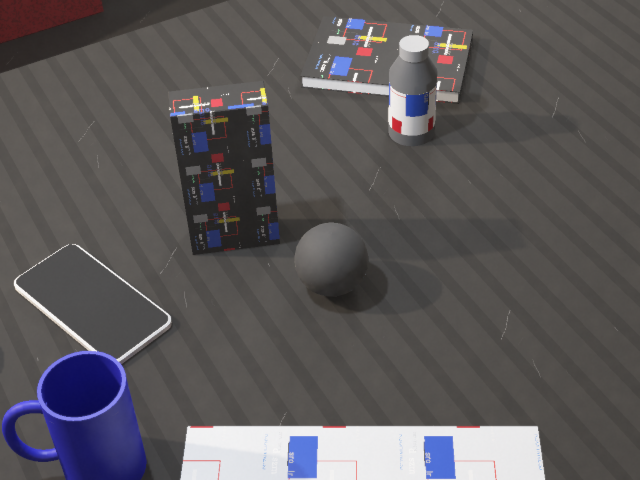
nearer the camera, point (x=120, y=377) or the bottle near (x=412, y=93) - point (x=120, y=377)
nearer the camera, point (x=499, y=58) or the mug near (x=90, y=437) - the mug near (x=90, y=437)
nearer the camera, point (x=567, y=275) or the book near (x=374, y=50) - point (x=567, y=275)
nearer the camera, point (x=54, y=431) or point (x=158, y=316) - point (x=54, y=431)
